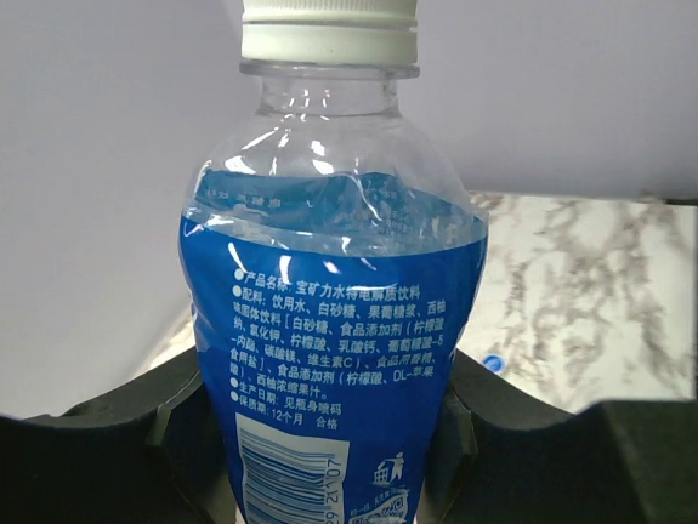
Along the viewing direction, how far away is the point at (663, 79)? Tell me briefly.
Answer: Somewhere near 62.3 cm.
Given the point at (205, 279) and the point at (518, 460), return the one closer to the camera. Answer in a sentence.
Answer: The closer one is the point at (518, 460).
For this image, determine the depth of the point at (33, 476). Tell me briefly.
Answer: Maybe 4.5 cm.
